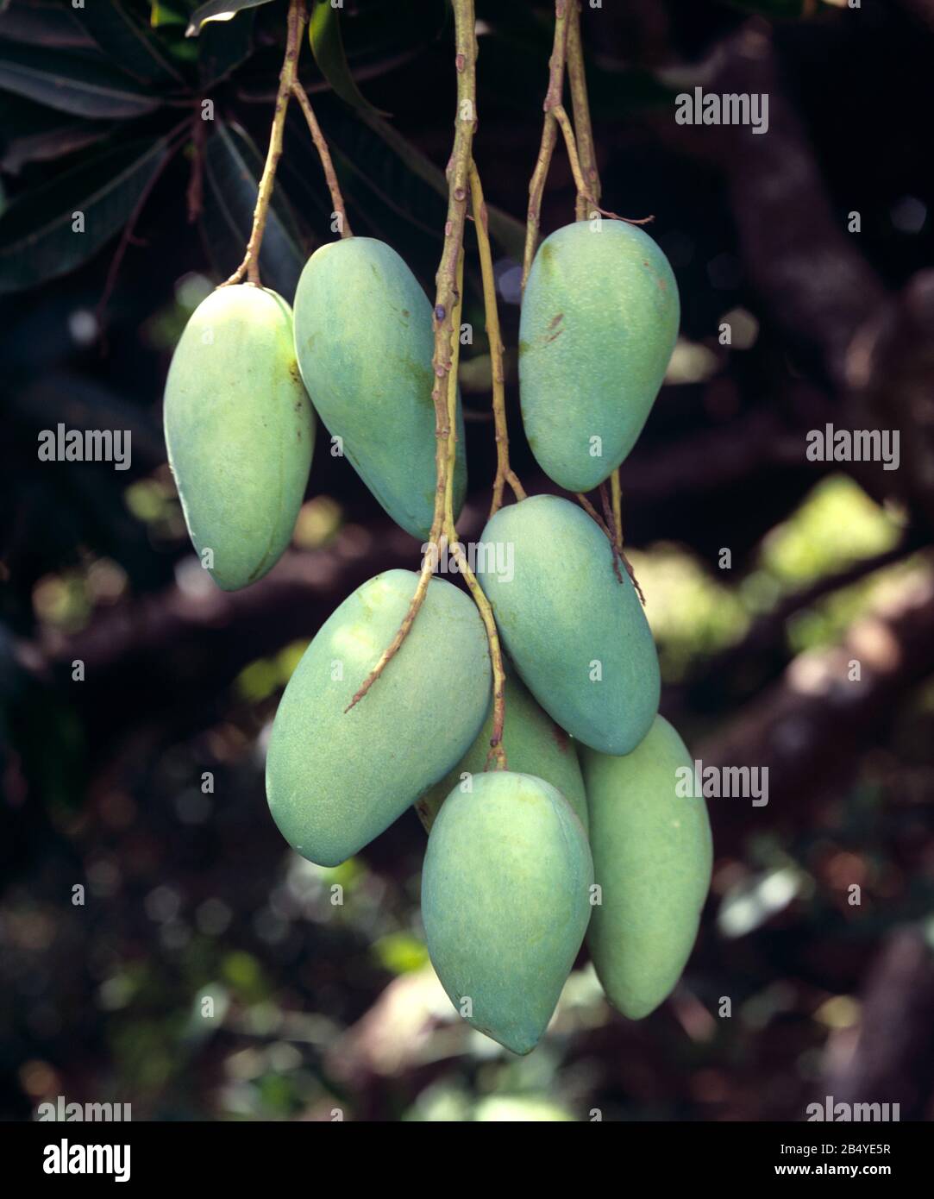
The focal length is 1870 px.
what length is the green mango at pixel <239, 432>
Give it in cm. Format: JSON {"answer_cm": 11.9}
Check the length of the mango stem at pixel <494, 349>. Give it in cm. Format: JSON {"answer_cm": 13.8}
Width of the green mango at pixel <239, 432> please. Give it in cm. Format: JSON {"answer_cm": 5.8}
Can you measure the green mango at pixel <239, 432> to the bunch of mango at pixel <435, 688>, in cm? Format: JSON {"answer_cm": 13.5}
